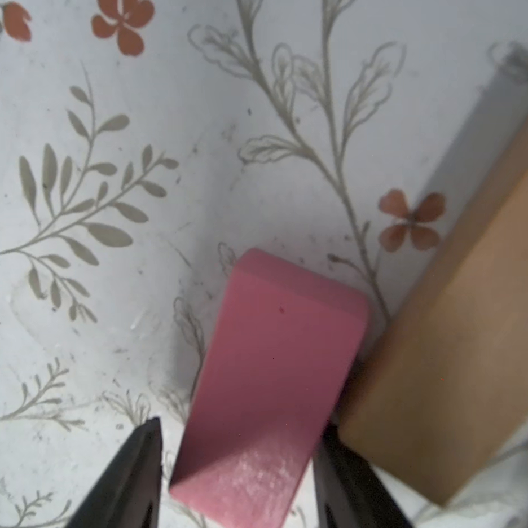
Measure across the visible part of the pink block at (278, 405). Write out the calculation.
Real span ≈ 2.8 cm
Edges: (201, 373), (324, 425)
Span in the image = √((324 − 201)² + (425 − 373)²) = 134 px
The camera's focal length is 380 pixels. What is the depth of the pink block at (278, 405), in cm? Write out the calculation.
Depth = focal length × real span ÷ span in the image = 380 × 2.8 ÷ 134 = 7.9 cm
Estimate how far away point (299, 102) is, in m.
0.083
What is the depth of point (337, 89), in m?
0.080
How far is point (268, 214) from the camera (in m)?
0.090
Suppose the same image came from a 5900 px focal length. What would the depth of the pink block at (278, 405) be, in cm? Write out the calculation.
Depth = focal length × real span ÷ span in the image = 5900 × 2.8 ÷ 134 = 123.3 cm
